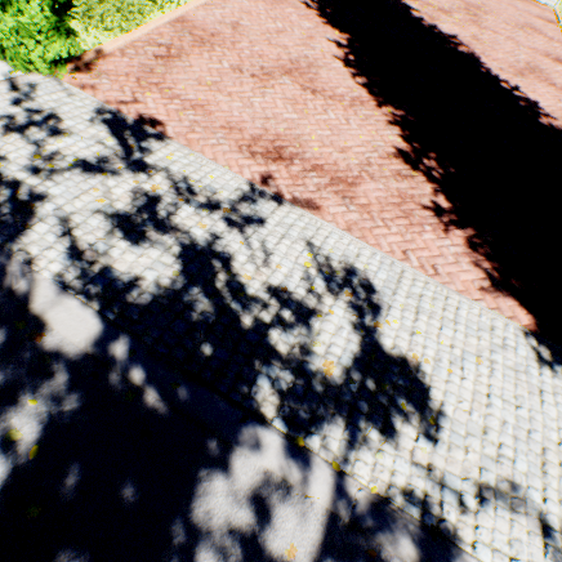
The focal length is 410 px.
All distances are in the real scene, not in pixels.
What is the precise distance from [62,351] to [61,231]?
1.62 metres

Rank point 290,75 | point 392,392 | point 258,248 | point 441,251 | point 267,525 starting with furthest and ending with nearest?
point 290,75
point 441,251
point 258,248
point 392,392
point 267,525

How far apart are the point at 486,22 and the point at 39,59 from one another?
14467mm

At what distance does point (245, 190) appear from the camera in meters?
6.40

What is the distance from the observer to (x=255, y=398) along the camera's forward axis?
4.30 m

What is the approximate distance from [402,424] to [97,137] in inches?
229

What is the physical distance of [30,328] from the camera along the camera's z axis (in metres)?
4.12

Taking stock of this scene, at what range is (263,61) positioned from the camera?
8.78 m

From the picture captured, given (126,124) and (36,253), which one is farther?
(126,124)

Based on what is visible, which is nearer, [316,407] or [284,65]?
[316,407]

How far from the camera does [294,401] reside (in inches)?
173

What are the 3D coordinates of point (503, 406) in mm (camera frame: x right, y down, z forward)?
(2637, 1468, 5056)

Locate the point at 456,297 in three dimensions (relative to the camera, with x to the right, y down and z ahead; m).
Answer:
(2.60, 0.21, 6.16)

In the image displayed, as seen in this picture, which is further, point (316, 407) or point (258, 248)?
point (258, 248)

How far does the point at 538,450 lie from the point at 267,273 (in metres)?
3.68

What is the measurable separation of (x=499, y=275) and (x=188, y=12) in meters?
8.89

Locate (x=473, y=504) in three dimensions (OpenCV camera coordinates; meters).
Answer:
(1.88, 2.17, 4.24)

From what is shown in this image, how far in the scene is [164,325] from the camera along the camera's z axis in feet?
14.8

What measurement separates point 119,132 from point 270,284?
12.0 ft

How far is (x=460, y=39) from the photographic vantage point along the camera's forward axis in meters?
12.0

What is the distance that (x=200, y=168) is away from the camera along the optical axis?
6436mm

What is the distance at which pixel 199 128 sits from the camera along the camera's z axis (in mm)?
7071

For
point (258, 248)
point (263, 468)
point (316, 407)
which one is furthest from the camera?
point (258, 248)
